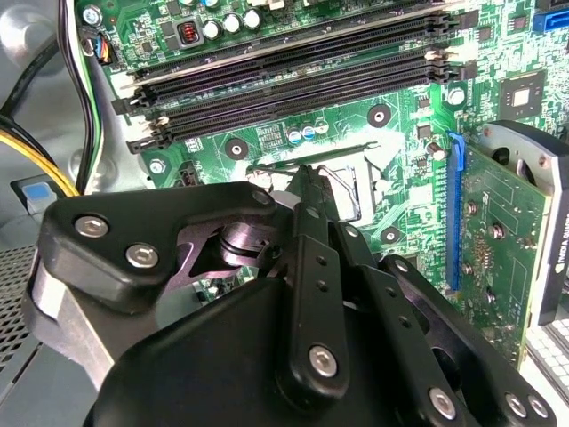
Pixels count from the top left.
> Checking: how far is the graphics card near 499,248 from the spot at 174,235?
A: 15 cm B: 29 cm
A
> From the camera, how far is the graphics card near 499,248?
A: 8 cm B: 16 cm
B
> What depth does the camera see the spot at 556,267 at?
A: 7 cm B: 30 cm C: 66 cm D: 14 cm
D
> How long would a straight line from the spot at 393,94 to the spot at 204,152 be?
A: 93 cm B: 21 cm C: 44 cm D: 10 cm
D
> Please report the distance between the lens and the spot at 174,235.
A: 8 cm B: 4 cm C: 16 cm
A
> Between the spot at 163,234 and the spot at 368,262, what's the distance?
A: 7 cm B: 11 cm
A
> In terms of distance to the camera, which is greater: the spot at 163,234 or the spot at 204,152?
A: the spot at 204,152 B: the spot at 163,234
A
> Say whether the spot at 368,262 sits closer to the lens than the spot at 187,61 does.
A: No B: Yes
B
